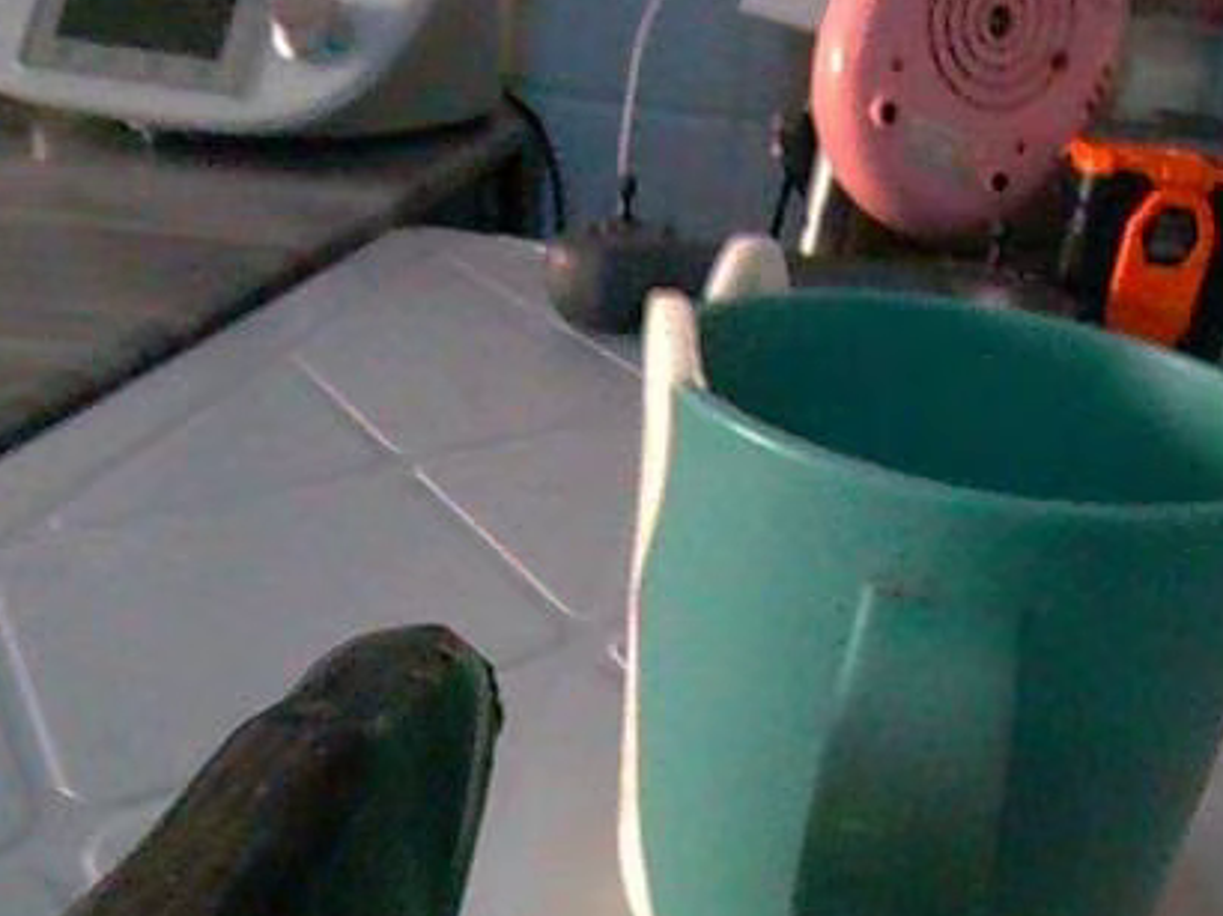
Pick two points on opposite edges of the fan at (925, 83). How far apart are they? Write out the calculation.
Real size ≈ 12.9 cm
Endpoints: (812, 83), (1105, 83)
Size in the image = 1105 - 812 = 293 px
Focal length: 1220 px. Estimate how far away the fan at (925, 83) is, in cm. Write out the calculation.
Depth = focal length × real size / size in the image = 1220 × 12.9 / 293 = 53.7 cm
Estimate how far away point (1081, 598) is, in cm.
11.4
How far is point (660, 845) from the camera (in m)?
0.150
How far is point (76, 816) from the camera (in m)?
0.197
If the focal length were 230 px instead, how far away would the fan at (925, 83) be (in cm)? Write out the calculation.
Depth = focal length × real size / size in the image = 230 × 12.9 / 293 = 10.1 cm
